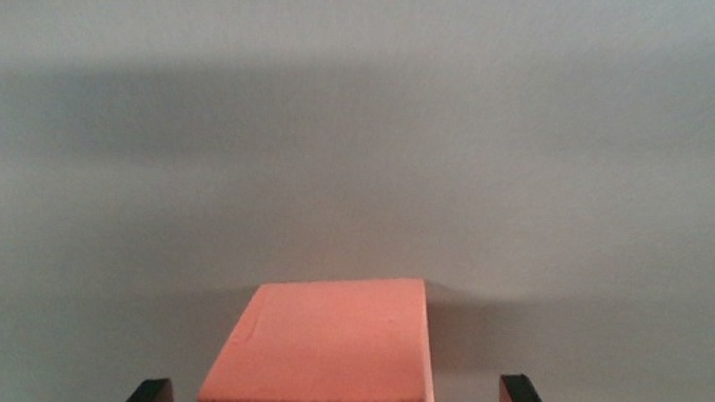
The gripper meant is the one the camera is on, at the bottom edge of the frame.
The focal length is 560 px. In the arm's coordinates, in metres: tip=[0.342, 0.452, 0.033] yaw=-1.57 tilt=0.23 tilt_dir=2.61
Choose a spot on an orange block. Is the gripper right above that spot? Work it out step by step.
Orange block: pixel (316, 401)
Spot straight below the gripper: (338, 384)
Error right in the image: about 0.000 m
Error up in the image: about 0.018 m (measured in the arm's xy plane; from this camera angle, the point appears below the landing spot)
Image right, in the arm's axes = (cos(yaw), sin(yaw)) = (cos(-1.57), sin(-1.57)) = (0.001, -1.000)
Image up, in the arm's axes = (-sin(yaw), cos(yaw)) = (1.000, 0.001)
Move = error right * image right + error up * image up = 0.000 * (0.001, -1.000) + 0.018 * (1.000, 0.001) = (0.018, 0.000) m
Goal = tip + move = (0.342, 0.452) + (0.018, 0.000) = (0.360, 0.452) m
Distance to move = sqrt(0.018^2 + 0.000^2) = 0.018 m
Lined up (within 0.02 m)? 0.018 < 0.02, so yes
